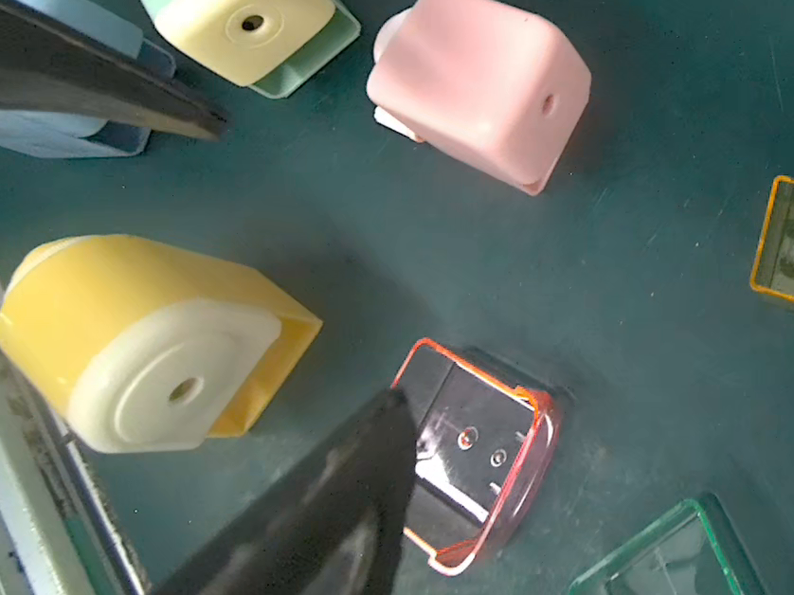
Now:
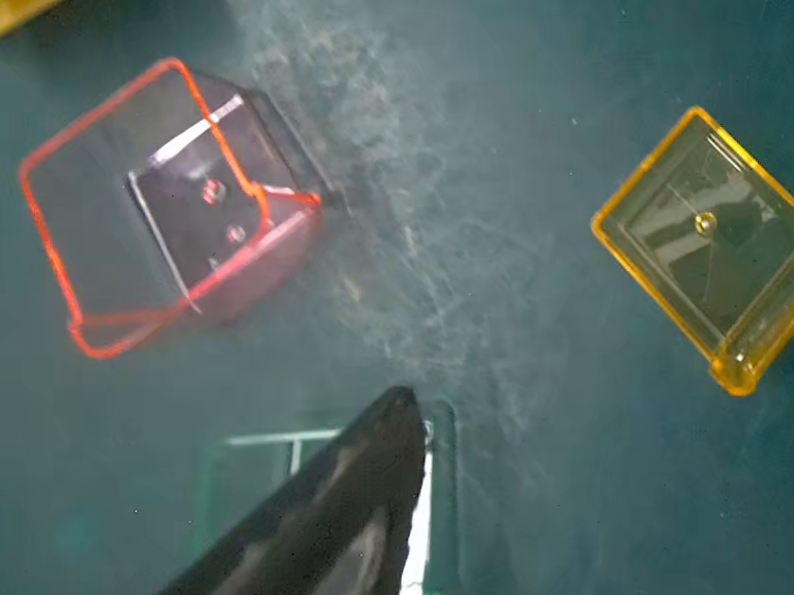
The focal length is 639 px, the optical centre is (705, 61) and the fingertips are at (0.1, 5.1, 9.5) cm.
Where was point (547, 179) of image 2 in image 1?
[699, 291]
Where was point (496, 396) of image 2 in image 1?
[738, 463]
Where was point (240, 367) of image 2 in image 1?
[540, 556]
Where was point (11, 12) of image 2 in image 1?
[266, 394]
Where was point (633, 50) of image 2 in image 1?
[713, 176]
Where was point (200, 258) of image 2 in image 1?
[484, 487]
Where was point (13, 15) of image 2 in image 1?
[267, 395]
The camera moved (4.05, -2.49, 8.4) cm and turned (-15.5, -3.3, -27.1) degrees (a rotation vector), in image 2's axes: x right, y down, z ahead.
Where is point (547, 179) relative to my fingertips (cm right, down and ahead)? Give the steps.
Match in image 1: (699, 291)
Lens distortion: small, but non-square pixels can throw off triangulation
Estimated depth ≈ 21.1 cm
Right of the camera ≈ -5.2 cm
Down from the camera ≈ 3.6 cm
Offset = (right, down, depth) - fingertips = (-5.2, 3.6, 21.1) - (0.1, 5.1, 9.5) = (-5.3, -1.5, 11.6) cm
Would the fingertips close on that exact spot? no
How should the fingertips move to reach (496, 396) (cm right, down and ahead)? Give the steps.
Match in image 1: (738, 463)
Lens distortion: small
Corrected for the turn = (738, 463) rotated by (15.5, 3.3, 27.1) degrees = (640, 240)
Shift in y = 240 - 396 = -156 px
Pixels from centre = 240 - 61 = 179 px
Depth = (focal length * move down - pixels from centre * move ahead) / shift = (639 * (-2.49) - 179 * 8.4) / (-156) = (-1591.11 - 1503.6) / (-156) = -3094.71 / (-156) = 19.8 cm
Right of the camera ≈ -6.5 cm
Down from the camera ≈ 9.7 cm
Offset = (right, down, depth) - fingertips = (-6.5, 9.7, 19.8) - (0.1, 5.1, 9.5) = (-6.6, 4.6, 10.3) cm
Would the fingertips close on that exact spot? no
